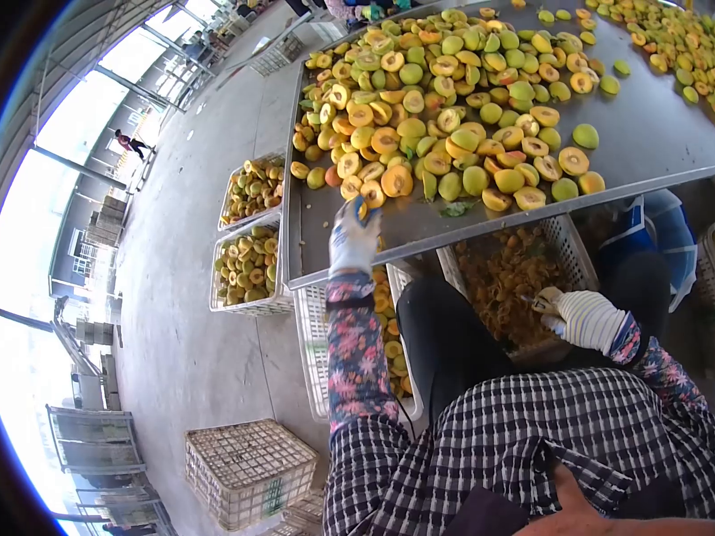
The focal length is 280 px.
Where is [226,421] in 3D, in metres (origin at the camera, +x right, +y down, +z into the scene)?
(-0.884, 0.964, 1.436)

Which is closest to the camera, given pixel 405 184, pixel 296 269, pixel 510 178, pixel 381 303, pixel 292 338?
pixel 510 178

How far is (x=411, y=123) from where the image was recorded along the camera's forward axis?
0.58m

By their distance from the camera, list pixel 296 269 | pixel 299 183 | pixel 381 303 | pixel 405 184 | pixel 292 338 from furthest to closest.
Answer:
pixel 292 338 → pixel 381 303 → pixel 299 183 → pixel 296 269 → pixel 405 184

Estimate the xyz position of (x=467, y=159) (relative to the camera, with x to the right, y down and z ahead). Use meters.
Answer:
(0.221, -0.228, 0.507)

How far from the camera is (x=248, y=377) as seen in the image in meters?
1.39

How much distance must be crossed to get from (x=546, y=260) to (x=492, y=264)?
191 mm

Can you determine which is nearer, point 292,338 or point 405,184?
point 405,184

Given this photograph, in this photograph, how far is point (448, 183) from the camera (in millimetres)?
525

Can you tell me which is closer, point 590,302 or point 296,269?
point 590,302

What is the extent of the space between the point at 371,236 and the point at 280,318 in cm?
103.1

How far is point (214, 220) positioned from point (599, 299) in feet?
8.28

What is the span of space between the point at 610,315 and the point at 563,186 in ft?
0.94

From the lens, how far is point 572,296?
309 mm

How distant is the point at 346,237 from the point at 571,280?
656mm

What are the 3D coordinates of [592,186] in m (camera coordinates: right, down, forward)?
(0.453, -0.169, 0.377)

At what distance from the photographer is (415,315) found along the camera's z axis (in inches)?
19.51

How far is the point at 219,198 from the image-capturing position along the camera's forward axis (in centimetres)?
222.7

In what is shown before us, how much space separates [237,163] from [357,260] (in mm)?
2249

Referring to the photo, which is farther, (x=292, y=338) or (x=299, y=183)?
(x=292, y=338)

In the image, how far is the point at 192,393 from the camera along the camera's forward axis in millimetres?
1744

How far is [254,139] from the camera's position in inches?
83.23

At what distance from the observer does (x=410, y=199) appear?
62.0 cm
